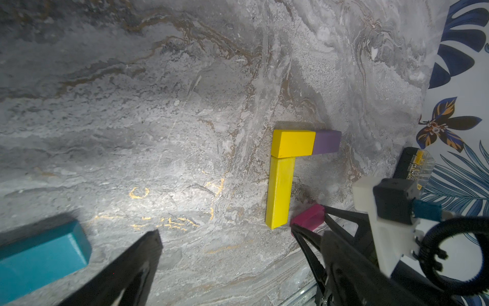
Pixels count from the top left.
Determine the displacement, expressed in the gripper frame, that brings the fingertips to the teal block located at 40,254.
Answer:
left 12.9 cm, down 2.1 cm, forward 0.6 cm
